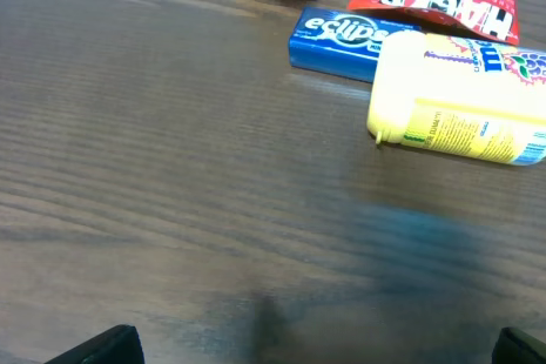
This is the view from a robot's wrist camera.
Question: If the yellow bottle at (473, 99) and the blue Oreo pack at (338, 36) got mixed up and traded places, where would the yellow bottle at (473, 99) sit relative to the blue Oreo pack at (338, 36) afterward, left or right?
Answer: left

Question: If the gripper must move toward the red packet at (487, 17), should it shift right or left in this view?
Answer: right

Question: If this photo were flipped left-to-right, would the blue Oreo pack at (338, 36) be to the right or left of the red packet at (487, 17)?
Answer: right

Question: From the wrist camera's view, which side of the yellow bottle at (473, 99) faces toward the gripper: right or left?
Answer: left

